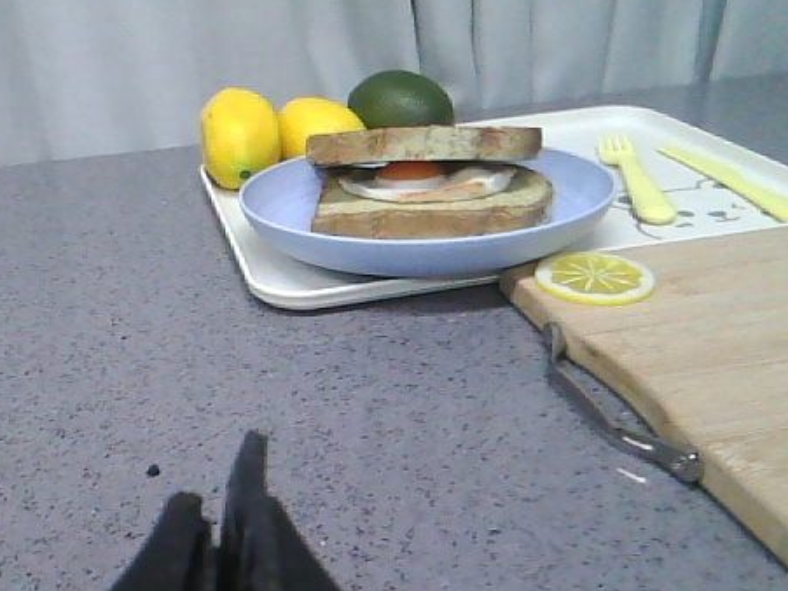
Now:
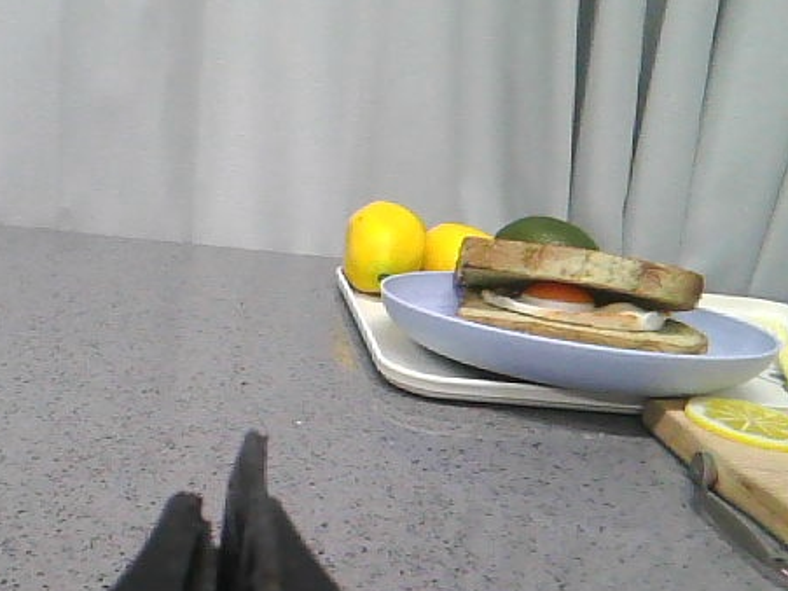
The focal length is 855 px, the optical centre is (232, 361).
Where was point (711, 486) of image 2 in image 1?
[562, 357]
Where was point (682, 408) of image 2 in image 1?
[532, 274]
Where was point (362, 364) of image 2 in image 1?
[236, 283]
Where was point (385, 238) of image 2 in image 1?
[239, 132]
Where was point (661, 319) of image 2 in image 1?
[507, 177]
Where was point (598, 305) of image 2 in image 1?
[447, 175]
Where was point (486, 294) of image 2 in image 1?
[343, 181]
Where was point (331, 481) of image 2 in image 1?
[218, 437]
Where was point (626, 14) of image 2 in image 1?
out of view
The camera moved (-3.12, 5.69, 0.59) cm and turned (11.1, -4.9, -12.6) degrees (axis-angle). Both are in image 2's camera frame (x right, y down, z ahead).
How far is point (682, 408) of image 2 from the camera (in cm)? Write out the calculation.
Same point in image 1: (532, 274)
Lens distortion: small
Without the rotation = (532, 274) rotated by (-11.1, 4.9, 12.6) degrees = (613, 518)
Parallax in y = 518 - 408 = 110 px
Pixels from centre = 518 - 361 = 157 px
Depth = (focal length * move down - pixels from centre * move ahead) / parallax = (855 * 5.69 - 157 * 0.59) / 110 = (4864.95 - 92.63) / 110 = 4772.32 / 110 = 43.4 cm
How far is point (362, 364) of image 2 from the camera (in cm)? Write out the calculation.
Same point in image 1: (236, 283)
Lens distortion: small
Without the rotation = (236, 283) rotated by (-11.1, 4.9, 12.6) degrees = (308, 459)
Parallax in y = 459 - 364 = 95 px
Pixels from centre = 459 - 361 = 98 px
Depth = (focal length * move down - pixels from centre * move ahead) / parallax = (855 * 5.69 - 98 * 0.59) / 95 = (4864.95 - 57.82) / 95 = 4807.13 / 95 = 50.6 cm
